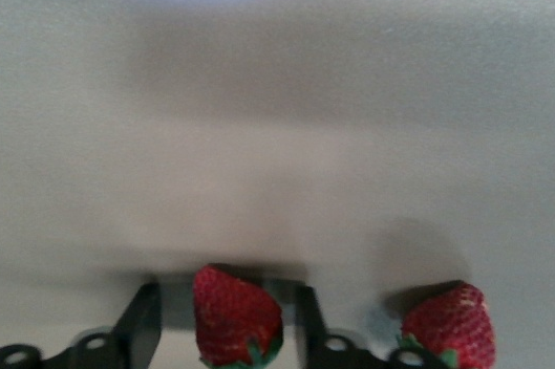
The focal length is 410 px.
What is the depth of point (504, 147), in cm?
13.4
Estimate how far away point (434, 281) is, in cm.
15.5
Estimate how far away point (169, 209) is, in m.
0.139
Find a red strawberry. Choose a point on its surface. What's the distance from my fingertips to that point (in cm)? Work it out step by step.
Where the fingertips would meet: at (230, 307), depth ≈ 16.4 cm
Red strawberry: at (237, 316), depth ≈ 13.1 cm
Ahead = object depth - fingertip depth = 13.1 - 16.4 = -3.3 cm
Right of the fingertips ≈ 0.4 cm
Down from the fingertips ≈ -0.9 cm
Straight-line distance = √(ahead² + right² + down²) = √((-3.3)² + 0.4² + (-0.9)²) = 3.4 cm
